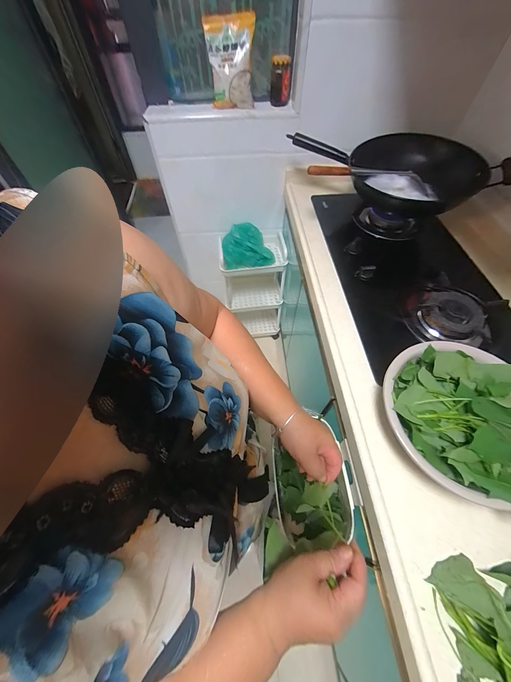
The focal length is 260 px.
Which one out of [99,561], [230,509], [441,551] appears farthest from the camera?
[441,551]

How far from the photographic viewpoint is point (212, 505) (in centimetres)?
23.4

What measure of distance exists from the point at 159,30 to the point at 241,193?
0.522 metres

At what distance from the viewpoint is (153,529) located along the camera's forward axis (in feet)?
0.633

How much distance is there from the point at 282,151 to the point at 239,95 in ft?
0.701

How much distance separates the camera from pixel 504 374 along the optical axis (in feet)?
1.496

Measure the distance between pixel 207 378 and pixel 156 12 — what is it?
120.4 cm

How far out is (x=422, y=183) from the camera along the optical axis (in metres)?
0.811

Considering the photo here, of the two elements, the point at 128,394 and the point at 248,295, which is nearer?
the point at 128,394

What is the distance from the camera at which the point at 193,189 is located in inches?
47.31

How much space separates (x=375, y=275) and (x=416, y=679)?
0.913 metres

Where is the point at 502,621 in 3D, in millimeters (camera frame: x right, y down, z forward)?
(319, 363, 330)

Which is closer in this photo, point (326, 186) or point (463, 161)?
point (463, 161)

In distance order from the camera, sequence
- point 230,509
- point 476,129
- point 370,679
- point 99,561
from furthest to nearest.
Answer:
1. point 476,129
2. point 370,679
3. point 230,509
4. point 99,561

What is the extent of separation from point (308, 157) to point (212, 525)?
111.9 centimetres

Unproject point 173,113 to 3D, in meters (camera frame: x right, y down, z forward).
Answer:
(-0.297, -0.825, 0.924)

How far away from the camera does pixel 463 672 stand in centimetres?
32.6

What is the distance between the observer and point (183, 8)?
760 millimetres

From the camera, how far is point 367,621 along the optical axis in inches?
31.80

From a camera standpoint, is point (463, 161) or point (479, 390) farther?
point (463, 161)

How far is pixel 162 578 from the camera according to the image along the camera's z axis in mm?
186

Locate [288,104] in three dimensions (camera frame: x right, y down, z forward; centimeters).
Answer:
(11.5, -81.6, 88.0)

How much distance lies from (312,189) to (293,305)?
1.793 feet
